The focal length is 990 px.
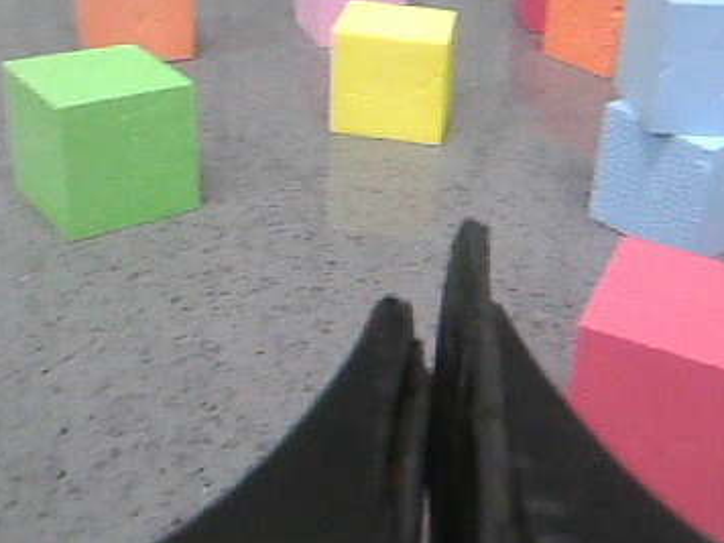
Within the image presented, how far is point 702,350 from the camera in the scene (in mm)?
288

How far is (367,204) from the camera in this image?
1.568 feet

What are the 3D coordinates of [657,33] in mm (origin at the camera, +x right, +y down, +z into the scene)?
(125, -100, 407)

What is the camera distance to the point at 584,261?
0.443m

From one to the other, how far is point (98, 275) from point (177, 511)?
0.449 feet

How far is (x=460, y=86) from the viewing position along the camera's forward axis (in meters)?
0.621

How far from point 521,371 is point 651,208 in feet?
1.207

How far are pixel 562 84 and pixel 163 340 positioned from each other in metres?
0.359

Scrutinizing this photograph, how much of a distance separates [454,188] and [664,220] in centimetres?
10.7

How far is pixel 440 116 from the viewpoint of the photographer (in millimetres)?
533

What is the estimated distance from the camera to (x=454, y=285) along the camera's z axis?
124mm

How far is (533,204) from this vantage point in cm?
48.8

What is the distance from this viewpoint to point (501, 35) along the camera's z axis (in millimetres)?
716

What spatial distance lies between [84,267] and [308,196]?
0.366 ft

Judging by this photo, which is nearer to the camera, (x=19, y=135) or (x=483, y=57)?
(x=19, y=135)

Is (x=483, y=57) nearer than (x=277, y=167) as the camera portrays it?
No

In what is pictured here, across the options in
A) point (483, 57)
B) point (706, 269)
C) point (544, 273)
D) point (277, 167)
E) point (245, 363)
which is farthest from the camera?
point (483, 57)

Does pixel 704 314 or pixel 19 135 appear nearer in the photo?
pixel 704 314

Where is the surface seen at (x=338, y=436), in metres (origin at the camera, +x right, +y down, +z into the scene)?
(-0.002, 0.014, 0.089)

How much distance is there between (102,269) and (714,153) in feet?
0.852

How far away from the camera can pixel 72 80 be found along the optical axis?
16.92 inches

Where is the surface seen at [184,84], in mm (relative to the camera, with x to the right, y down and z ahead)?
(-77, -81, 431)

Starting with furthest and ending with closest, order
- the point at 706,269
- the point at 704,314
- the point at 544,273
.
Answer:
1. the point at 544,273
2. the point at 706,269
3. the point at 704,314
